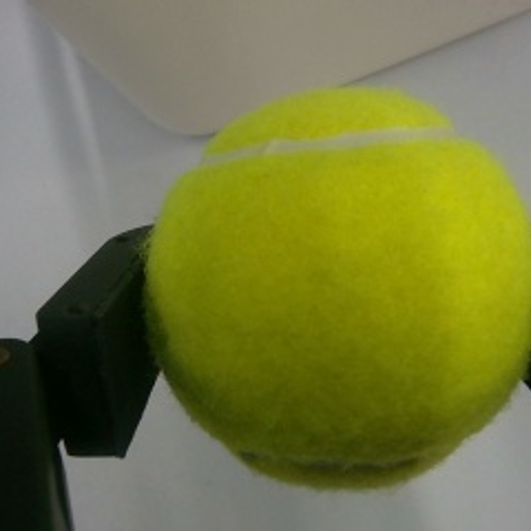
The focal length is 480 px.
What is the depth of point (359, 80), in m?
0.24
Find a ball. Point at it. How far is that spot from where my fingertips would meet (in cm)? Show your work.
Where the fingertips would meet: pixel (333, 293), depth: about 11.2 cm
Ball: pixel (339, 248), depth: about 6.6 cm
Ahead = object depth - fingertip depth = 6.6 - 11.2 = -4.6 cm
Right of the fingertips: about -0.3 cm
Down from the fingertips: about -0.9 cm
Straight-line distance = sqrt(ahead^2 + right^2 + down^2) = sqrt((-4.6)^2 + (-0.3)^2 + (-0.9)^2) = 4.7 cm
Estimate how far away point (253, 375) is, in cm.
6.8
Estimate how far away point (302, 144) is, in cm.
7.4
